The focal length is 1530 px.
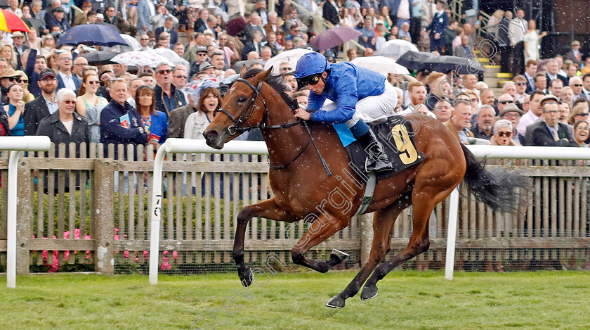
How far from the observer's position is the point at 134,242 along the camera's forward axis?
1228cm

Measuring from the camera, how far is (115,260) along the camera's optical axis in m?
12.2

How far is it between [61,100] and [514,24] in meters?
11.5

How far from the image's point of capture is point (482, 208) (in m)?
14.1

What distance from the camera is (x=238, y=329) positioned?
29.4 ft

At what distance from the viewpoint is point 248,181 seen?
1282 centimetres

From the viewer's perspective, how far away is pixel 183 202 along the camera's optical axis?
12.6 metres

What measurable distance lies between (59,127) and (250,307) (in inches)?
140

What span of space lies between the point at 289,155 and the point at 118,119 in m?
4.06

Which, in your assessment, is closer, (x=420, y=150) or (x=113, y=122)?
(x=420, y=150)

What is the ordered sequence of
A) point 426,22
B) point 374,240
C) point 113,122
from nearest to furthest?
1. point 374,240
2. point 113,122
3. point 426,22

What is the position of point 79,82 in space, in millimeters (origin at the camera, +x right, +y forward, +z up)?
(-2469, 17578, 942)

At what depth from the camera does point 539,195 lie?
46.5ft

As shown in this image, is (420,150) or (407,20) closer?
(420,150)

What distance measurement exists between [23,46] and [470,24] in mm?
9896

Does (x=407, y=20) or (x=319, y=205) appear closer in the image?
(x=319, y=205)

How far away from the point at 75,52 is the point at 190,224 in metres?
8.05

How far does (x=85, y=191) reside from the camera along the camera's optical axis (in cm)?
1219

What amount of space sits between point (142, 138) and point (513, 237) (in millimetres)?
3560

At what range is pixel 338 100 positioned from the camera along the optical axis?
984 cm

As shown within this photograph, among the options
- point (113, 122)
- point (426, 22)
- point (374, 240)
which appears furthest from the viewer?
point (426, 22)

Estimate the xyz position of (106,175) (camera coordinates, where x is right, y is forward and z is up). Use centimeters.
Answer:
(-148, 1205, -8)

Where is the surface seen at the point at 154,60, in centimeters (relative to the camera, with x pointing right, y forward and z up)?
(-172, 1883, 128)
